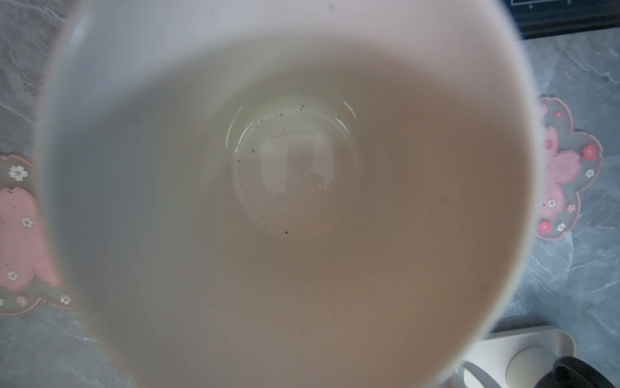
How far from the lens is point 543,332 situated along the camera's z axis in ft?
0.879

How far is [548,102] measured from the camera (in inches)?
9.41

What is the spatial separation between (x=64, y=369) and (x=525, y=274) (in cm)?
54.9

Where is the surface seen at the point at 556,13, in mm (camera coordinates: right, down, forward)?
(224, -145, 191)

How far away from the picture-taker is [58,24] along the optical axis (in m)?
0.196

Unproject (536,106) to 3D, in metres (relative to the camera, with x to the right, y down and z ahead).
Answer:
(0.258, -0.085, 0.239)

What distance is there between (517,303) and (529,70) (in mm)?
256

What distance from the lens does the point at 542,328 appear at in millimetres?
270

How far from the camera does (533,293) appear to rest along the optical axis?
0.894 ft

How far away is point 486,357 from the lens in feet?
0.908

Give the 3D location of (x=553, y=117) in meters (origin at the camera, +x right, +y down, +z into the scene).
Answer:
(0.280, -0.075, 0.242)

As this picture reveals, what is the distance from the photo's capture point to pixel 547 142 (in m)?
0.245

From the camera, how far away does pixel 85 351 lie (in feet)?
0.792

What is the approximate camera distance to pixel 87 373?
0.245 metres
